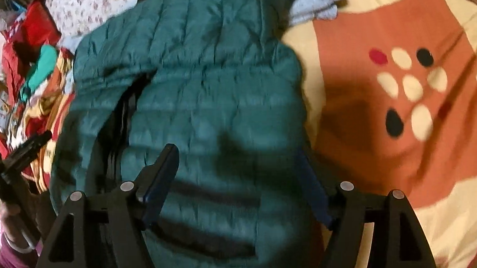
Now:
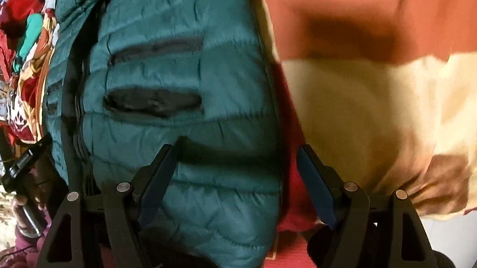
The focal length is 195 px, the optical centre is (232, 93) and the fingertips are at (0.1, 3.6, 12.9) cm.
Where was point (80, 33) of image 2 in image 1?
[106, 123]
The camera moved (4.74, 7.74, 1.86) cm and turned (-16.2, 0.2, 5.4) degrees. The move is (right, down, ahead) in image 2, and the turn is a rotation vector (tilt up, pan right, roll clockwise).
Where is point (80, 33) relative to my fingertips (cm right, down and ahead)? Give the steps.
In image 1: (106, 123)
Lens distortion: too large to triangulate
Estimated depth ≈ 20.0 cm
Right of the camera ≈ -21.3 cm
Down from the camera ≈ -8.4 cm
Offset = (right, down, depth) - fingertips = (-21.3, -8.4, 20.0) - (0.1, 3.6, 12.9) = (-21.4, -12.0, 7.1) cm
Between the fingers? no
